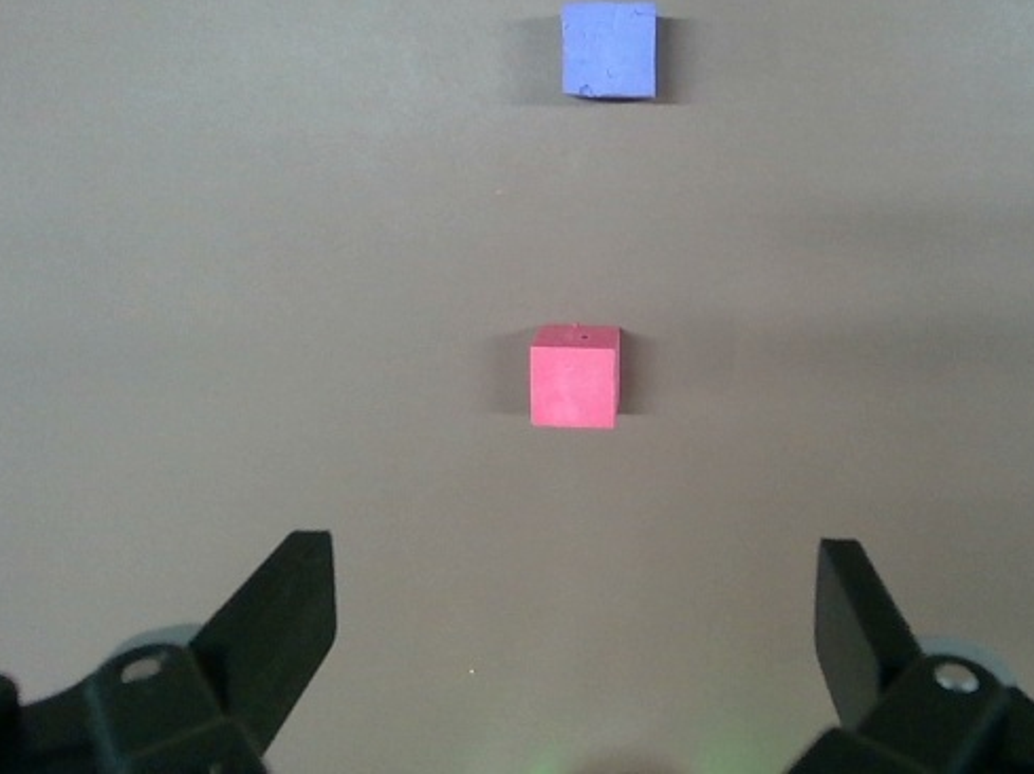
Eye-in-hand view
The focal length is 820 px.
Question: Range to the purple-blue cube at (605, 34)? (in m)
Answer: 0.528

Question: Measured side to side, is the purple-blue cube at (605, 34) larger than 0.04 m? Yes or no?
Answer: Yes

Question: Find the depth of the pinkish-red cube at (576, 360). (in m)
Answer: 0.570

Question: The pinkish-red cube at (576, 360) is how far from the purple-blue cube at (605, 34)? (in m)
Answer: 0.219

